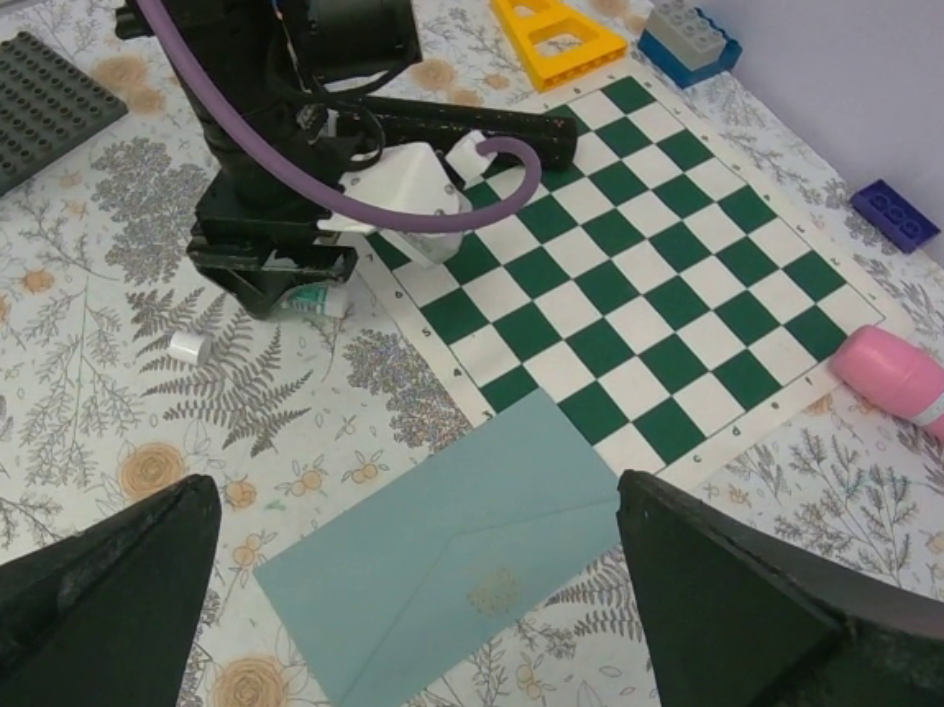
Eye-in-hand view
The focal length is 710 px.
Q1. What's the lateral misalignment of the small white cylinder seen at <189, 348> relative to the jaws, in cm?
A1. The TCP must translate sideways to align with the small white cylinder seen at <189, 348>, by 14.9 centimeters to the left.

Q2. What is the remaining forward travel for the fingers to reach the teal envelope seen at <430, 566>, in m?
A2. Depth-wise, along the approach, the teal envelope seen at <430, 566> lies in front of the fingers by 0.113 meters.

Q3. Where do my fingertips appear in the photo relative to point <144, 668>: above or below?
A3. In the photo, the fingertips are above point <144, 668>.

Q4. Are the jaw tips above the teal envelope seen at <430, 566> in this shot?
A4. Yes.

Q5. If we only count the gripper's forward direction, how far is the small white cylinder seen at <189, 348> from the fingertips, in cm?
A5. The small white cylinder seen at <189, 348> lies ahead of the gripper tips, along the gripper axis, by 23.8 centimeters.

